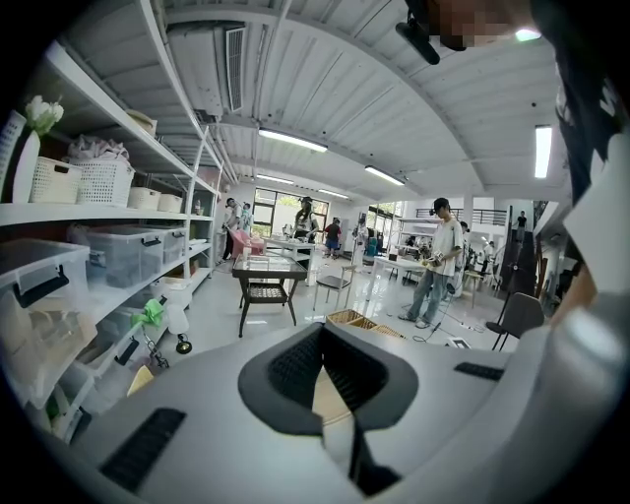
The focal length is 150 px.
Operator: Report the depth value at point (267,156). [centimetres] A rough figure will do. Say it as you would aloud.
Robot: Three hundred thirty-six centimetres
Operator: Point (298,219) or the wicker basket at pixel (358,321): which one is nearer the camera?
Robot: The wicker basket at pixel (358,321)
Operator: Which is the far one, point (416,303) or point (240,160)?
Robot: Point (240,160)
